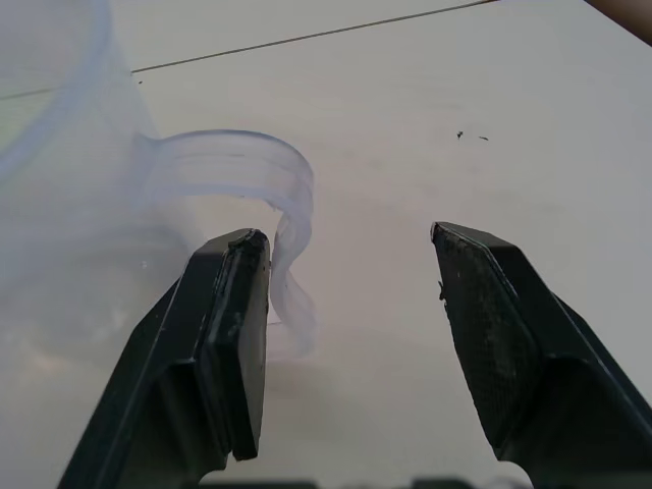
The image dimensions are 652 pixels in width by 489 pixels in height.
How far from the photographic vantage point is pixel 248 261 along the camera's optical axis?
0.070 m

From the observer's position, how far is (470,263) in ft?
0.243

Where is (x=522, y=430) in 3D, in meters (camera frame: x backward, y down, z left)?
(-0.061, 0.029, -0.031)

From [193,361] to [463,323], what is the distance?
52mm

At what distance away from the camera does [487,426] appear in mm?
69

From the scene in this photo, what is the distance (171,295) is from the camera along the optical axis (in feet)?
0.211

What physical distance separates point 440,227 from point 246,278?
0.162 ft

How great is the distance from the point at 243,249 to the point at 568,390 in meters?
0.055

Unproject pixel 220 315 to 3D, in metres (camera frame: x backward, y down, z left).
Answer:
(-0.059, 0.011, 0.015)

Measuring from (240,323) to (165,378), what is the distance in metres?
0.012

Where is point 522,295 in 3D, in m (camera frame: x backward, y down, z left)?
(-0.061, 0.008, -0.030)

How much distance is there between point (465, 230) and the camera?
8.8cm

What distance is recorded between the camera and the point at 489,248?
0.229 ft

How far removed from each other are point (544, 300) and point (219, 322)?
4.9 cm

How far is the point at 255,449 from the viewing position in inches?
2.57

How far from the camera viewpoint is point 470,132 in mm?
225

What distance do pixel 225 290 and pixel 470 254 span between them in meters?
0.044

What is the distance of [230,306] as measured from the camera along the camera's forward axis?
61 millimetres
